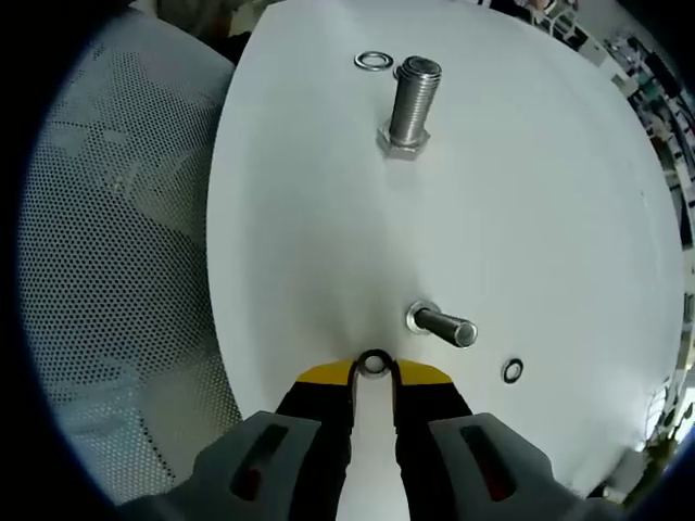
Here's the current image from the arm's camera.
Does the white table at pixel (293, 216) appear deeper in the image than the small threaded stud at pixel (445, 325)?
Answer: Yep
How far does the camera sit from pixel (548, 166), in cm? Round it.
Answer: About 15 cm
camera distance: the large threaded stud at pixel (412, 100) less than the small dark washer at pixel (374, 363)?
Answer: Yep
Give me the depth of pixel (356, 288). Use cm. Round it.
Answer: About 13 cm
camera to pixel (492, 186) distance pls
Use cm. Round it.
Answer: About 14 cm
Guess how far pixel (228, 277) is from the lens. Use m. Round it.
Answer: About 0.13 m
